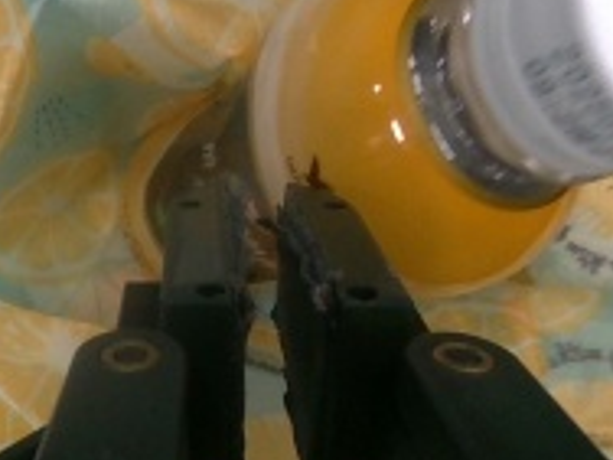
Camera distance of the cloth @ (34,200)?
Approx. 18.9 centimetres.
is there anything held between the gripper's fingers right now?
it doesn't look like it's gripping any object, though there are some ragged reddish-brown bits at the fingertips.
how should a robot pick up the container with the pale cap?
grip it gently but firmly around the body or the cap and keep it upright so it doesn't tip over.
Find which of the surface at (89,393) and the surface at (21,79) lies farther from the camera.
The surface at (21,79).
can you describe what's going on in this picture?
a dark two-fingered gripper reaches in from the bottom of the view, with worn-looking fingertips. just beyond it is a shiny yellow-orange rounded container with a whitish cap that has blurry printing on it. everything sits over a pale green-blue surface covered in a citrus slice pattern.
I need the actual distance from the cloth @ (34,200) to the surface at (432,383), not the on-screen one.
Approx. 14.9 centimetres.
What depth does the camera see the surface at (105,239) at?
Approx. 21.1 centimetres.
